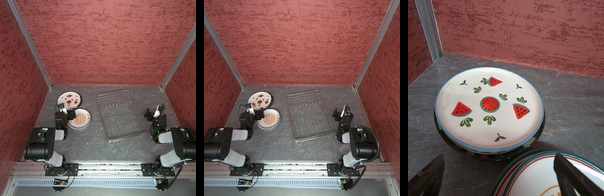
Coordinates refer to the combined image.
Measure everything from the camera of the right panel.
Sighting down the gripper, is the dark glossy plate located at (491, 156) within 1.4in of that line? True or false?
False
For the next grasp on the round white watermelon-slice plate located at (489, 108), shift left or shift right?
Left
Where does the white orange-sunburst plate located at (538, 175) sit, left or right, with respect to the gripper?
Right
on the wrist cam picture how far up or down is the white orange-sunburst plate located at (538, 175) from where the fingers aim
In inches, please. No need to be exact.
Down 3in
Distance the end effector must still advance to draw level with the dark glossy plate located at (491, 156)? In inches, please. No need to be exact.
2in
